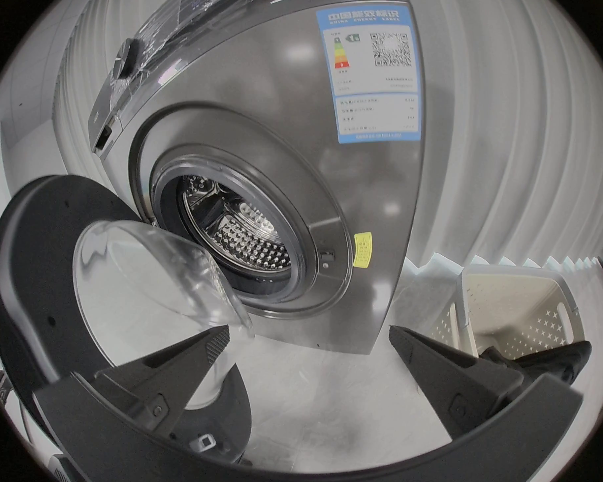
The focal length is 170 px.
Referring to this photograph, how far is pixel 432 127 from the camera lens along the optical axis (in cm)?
37.8

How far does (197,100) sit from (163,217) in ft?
0.834

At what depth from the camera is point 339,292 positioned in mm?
270

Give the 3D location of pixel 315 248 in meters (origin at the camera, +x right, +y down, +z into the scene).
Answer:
(0.019, 0.010, 0.230)

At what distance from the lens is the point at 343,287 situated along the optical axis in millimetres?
259

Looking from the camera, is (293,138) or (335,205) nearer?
(293,138)

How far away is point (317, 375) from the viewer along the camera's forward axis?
0.467 m

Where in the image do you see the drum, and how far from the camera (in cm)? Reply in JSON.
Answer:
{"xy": [231, 232], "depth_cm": 60.4}

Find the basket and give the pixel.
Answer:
(516, 305)

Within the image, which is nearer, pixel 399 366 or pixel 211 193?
pixel 399 366

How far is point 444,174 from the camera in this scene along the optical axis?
1.367 ft

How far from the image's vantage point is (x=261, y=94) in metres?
0.118

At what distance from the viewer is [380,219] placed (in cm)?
16.8

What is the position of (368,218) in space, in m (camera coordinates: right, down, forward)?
(0.069, -0.024, 0.171)

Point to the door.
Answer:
(41, 284)

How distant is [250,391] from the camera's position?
17.72 inches

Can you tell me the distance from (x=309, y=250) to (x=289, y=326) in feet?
0.956

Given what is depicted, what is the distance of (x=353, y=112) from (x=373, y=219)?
0.338 feet

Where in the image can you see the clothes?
[548, 360]

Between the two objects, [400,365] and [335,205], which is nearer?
[335,205]

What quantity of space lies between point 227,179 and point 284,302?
0.265 meters
